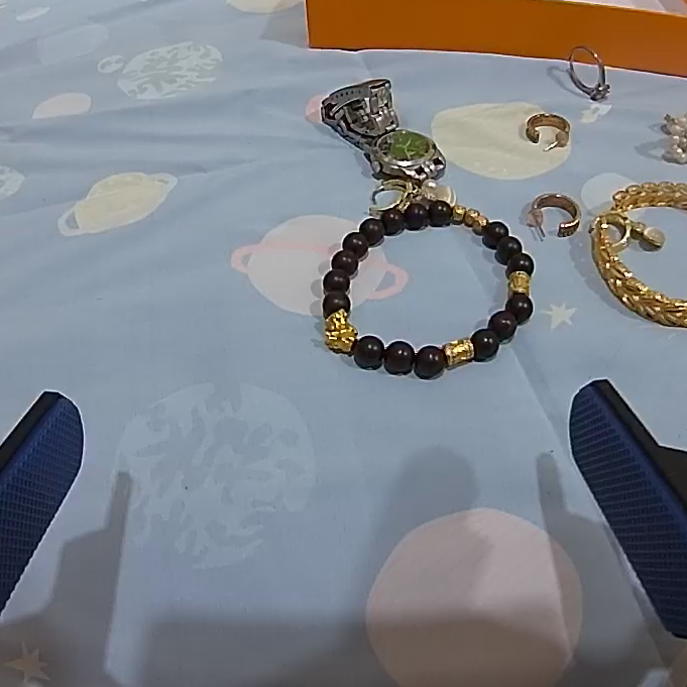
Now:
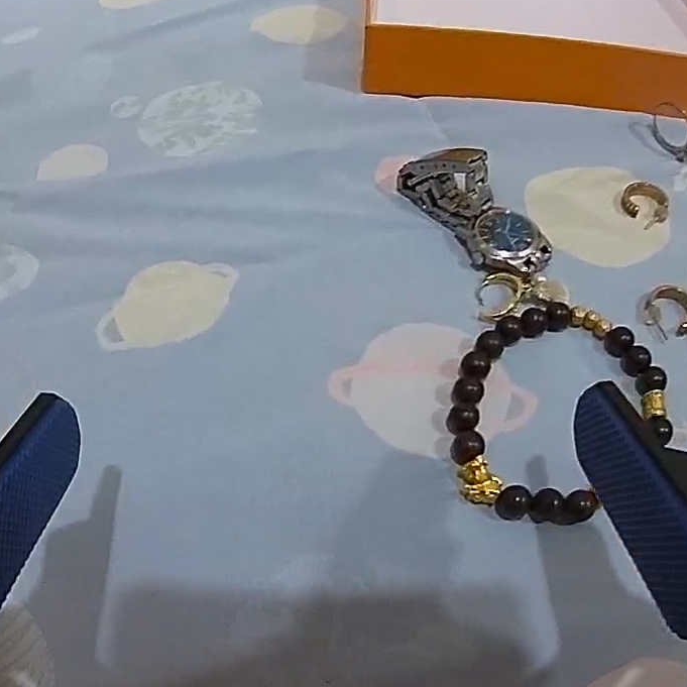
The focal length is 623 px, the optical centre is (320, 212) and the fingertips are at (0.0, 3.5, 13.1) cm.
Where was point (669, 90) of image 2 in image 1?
[590, 38]
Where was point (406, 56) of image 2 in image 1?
[344, 13]
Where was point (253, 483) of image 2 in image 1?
[157, 328]
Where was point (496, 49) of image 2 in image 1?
[427, 5]
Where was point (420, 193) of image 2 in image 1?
[338, 120]
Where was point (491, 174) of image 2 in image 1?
[398, 101]
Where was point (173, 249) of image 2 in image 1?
[130, 164]
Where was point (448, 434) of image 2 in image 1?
[321, 296]
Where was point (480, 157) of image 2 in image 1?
[383, 85]
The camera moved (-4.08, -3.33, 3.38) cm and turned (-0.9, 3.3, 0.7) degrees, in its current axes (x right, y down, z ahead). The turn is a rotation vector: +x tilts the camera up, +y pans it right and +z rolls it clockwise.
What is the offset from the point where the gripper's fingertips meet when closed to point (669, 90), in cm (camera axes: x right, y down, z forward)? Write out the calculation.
Same point in image 1: (590, 38)
Lens distortion: too large to triangulate
Depth by eye ≈ 22.8 cm
Right of the camera ≈ 14.6 cm
Down from the camera ≈ -5.1 cm
From the fingertips = (right, down, depth) − fingertips = (14.6, -5.1, 22.8) − (0.0, 3.5, 13.1) = (14.6, -8.6, 9.7) cm
Between the fingers? no
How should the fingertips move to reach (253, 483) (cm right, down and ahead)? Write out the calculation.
Same point in image 1: (157, 328)
Lens distortion: too large to triangulate
Depth by eye ≈ 13.8 cm
Right of the camera ≈ -1.6 cm
Down from the camera ≈ 6.5 cm
From the fingertips = (right, down, depth) − fingertips = (-1.6, 6.5, 13.8) − (0.0, 3.5, 13.1) = (-1.6, 3.0, 0.7) cm
Between the fingers? no
